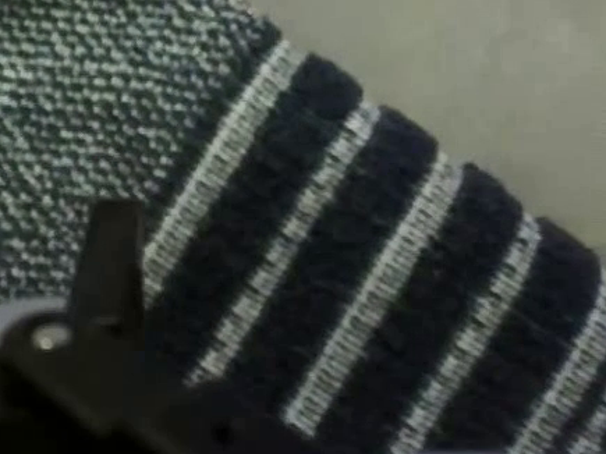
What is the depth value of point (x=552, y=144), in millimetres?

From where the picture was taken, point (x=552, y=144) is about 229 mm away.

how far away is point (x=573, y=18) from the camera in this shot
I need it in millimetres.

The camera is separated from point (x=573, y=18) by 233 mm.

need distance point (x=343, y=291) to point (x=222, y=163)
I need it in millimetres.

The distance separating point (x=343, y=291) and point (x=222, y=163) is roughly 34 mm.

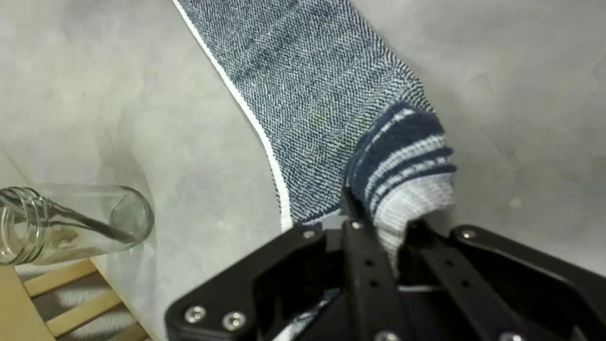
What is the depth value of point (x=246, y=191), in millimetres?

From where the picture was taken, point (x=246, y=191) is about 375 mm away.

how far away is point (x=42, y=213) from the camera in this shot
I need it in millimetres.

The camera is separated from point (x=42, y=213) by 309 mm.

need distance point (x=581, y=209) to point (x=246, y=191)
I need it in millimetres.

The distance separating point (x=581, y=209) and point (x=246, y=191) is roughly 296 mm.

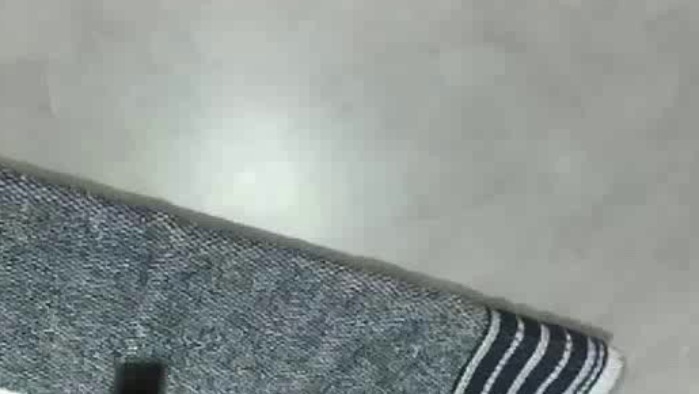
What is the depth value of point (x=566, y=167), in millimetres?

From where the picture was taken, point (x=566, y=167) is about 651 mm away.

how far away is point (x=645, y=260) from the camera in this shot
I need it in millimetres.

The camera is separated from point (x=645, y=260) by 698 mm.

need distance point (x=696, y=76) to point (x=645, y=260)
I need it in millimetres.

The distance separating point (x=696, y=76) and point (x=645, y=260) is roughly 129 mm.

